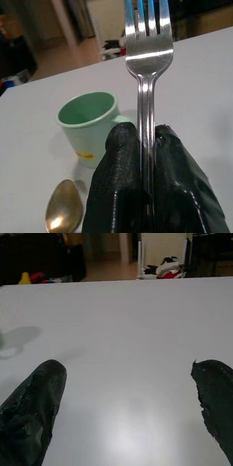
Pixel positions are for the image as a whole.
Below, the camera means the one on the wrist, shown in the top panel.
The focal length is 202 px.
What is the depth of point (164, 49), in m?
0.118
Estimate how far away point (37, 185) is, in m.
0.296
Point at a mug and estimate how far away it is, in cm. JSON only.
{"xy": [89, 126], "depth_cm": 24.7}
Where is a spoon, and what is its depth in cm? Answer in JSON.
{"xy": [63, 212], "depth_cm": 23.5}
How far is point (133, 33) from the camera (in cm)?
12.5
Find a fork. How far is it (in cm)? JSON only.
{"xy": [148, 54], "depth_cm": 11.9}
